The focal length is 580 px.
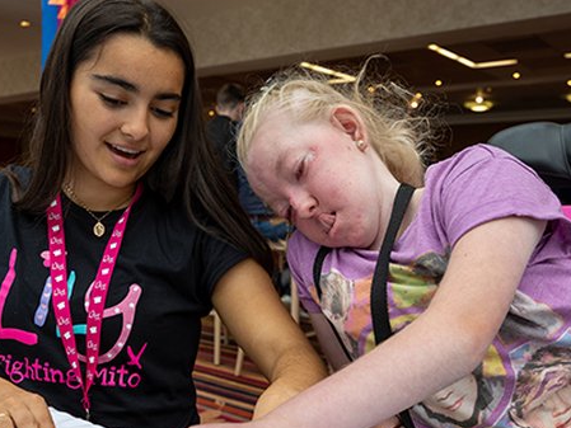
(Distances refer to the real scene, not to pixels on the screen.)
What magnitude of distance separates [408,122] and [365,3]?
4278 mm

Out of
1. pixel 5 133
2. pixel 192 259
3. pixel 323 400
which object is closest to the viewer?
pixel 323 400

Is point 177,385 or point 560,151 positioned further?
point 560,151

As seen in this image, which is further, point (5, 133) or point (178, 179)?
point (5, 133)

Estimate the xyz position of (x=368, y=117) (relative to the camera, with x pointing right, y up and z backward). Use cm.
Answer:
(13, 16, -94)

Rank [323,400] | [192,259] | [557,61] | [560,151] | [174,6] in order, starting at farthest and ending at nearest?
[557,61]
[174,6]
[560,151]
[192,259]
[323,400]

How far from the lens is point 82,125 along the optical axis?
95 cm

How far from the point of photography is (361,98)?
3.28 feet

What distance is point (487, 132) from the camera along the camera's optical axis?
42.6ft

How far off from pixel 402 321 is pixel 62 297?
0.55 metres

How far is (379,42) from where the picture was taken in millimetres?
5066

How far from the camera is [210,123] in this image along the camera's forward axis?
134 inches

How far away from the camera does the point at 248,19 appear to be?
18.9ft

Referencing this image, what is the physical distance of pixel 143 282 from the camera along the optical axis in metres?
0.99

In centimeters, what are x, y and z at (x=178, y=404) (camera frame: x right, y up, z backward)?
(-18, -33, -101)

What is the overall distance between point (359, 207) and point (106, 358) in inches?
19.1

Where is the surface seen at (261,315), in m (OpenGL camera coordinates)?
(-0.04, -0.17, -0.94)

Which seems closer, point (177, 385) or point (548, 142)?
point (177, 385)

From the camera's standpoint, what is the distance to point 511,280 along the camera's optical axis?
630mm

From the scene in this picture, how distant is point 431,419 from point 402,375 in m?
0.29

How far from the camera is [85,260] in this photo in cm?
100

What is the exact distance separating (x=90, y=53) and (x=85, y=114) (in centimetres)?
10

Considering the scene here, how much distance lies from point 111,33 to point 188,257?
380 mm
